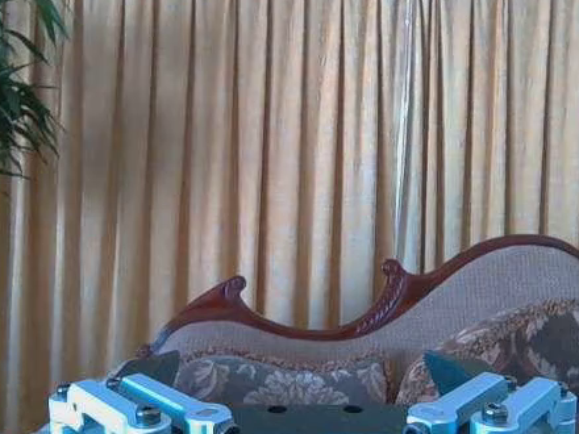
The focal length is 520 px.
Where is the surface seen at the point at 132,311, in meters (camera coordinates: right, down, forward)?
(-0.729, 0.437, 2.369)

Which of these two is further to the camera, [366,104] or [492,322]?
[366,104]

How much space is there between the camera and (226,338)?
5.701ft

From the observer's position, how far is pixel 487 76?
2496 millimetres

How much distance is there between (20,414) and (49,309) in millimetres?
498

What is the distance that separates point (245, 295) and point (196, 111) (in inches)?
34.44

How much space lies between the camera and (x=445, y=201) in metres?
2.453

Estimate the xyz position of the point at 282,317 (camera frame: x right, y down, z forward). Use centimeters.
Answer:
(-3.3, 45.5, 232.4)

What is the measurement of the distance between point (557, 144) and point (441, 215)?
0.650 meters

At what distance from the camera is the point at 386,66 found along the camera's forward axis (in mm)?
2435

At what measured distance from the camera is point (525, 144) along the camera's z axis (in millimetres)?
2489

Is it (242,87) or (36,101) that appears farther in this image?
(242,87)

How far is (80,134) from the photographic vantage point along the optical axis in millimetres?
2365

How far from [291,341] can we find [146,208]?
1006 millimetres

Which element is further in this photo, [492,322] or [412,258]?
[412,258]

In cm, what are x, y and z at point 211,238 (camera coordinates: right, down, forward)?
(-35.9, 10.1, 237.0)

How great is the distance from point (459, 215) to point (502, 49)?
813mm

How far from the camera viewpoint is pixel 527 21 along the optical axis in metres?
2.520

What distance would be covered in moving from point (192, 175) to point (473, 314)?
52.98 inches

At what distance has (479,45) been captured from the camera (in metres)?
2.501

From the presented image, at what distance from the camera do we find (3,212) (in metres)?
2.332
